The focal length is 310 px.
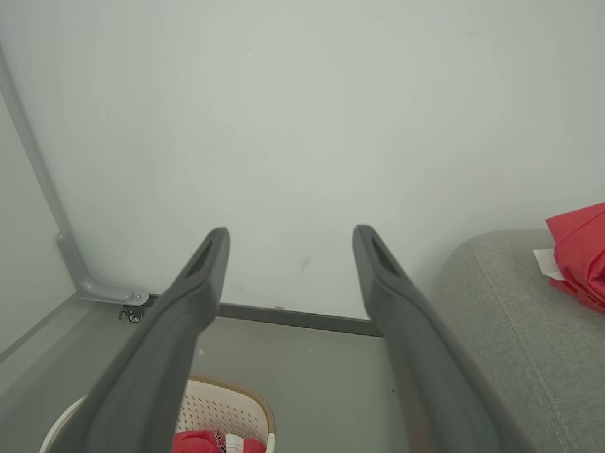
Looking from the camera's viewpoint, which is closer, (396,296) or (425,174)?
(396,296)

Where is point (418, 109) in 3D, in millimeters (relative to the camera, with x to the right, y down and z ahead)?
(177, -181, 494)

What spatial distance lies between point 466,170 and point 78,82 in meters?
0.73

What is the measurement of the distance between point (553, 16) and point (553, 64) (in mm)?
60

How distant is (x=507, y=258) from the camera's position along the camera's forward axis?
0.42 m

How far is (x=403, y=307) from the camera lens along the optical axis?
0.08 m

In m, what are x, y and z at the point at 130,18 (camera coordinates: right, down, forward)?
(-0.293, -0.357, 0.496)

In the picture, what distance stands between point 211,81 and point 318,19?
20.2cm

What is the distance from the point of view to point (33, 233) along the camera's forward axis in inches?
25.67

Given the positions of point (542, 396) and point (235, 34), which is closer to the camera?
point (542, 396)

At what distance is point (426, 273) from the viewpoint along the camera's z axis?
0.64m

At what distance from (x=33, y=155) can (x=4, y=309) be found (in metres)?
0.35

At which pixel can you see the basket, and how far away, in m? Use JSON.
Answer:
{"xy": [224, 409], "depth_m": 0.498}

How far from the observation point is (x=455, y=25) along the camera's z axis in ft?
1.42

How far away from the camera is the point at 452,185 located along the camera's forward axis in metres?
0.54

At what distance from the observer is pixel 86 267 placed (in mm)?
785

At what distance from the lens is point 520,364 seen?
31.2cm
